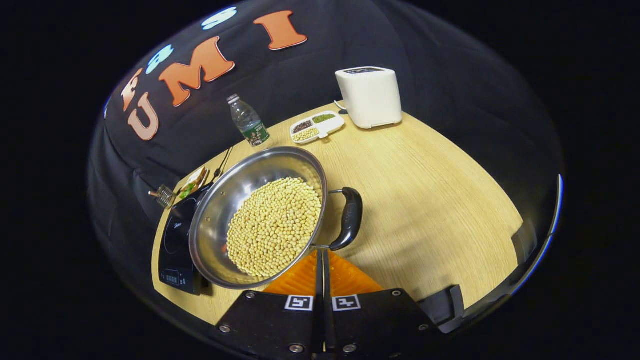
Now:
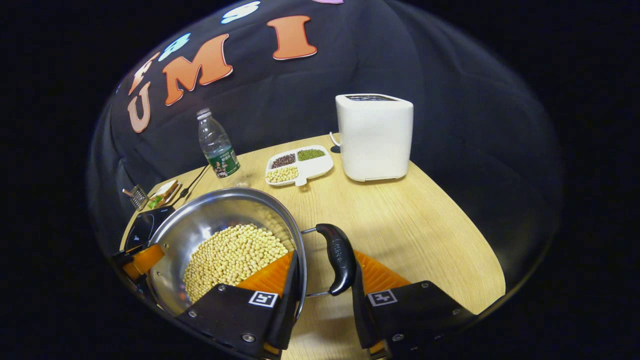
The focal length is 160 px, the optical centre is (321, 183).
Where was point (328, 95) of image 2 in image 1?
[328, 72]
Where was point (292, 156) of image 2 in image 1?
[308, 122]
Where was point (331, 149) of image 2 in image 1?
[339, 112]
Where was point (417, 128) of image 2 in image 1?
[410, 90]
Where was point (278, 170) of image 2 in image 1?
[301, 132]
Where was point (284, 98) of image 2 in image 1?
[288, 80]
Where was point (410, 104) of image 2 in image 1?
[393, 72]
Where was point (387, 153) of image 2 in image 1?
[383, 107]
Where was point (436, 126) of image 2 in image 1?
[427, 87]
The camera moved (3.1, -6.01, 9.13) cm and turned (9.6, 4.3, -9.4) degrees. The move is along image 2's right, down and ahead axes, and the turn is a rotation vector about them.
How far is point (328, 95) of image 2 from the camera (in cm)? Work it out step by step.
In image 1: (328, 72)
Lens distortion: too large to triangulate
Depth ≈ 48.7 cm
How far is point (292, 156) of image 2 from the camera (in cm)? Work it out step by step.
In image 1: (308, 122)
Lens distortion: too large to triangulate
Depth ≈ 40.2 cm
